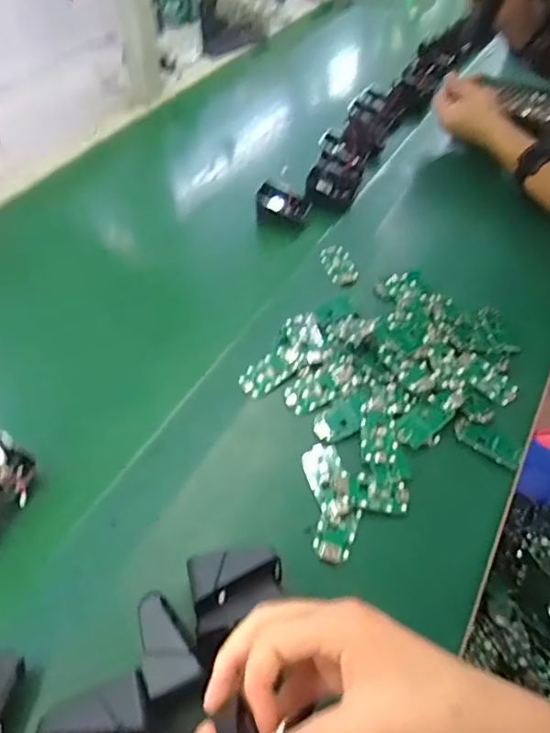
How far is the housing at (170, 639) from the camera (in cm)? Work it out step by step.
Edges: (143, 596), (180, 690)
Physical size ≈ 6.6 cm
Size in pixels = sqrt((180 - 143)^2 + (690 - 596)^2) = 101 px
Focal length ≈ 550 px
Depth = focal length * physical size / size in pixels = 550 * 6.6 / 101 = 35.9 cm
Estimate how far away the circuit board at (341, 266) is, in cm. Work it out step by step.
Edges: (329, 245), (350, 286)
Physical size ≈ 5.4 cm
Size in pixels = sqrt((350 - 329)^2 + (286 - 245)^2) = 46 px
Depth = focal length * physical size / size in pixels = 550 * 5.4 / 46 = 64.6 cm
